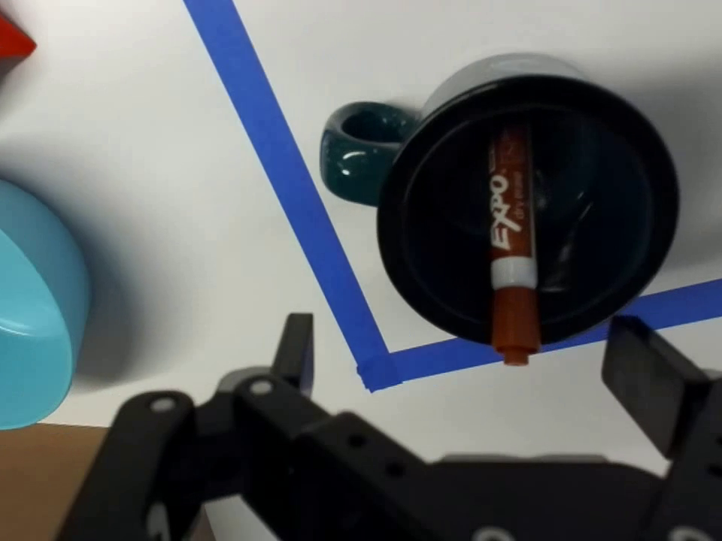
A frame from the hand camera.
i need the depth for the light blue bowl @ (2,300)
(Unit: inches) 15in
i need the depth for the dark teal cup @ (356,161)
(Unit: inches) 8in
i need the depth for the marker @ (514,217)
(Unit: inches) 9in
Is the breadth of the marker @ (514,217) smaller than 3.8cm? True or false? true
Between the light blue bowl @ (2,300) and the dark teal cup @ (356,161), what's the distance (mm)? 305mm
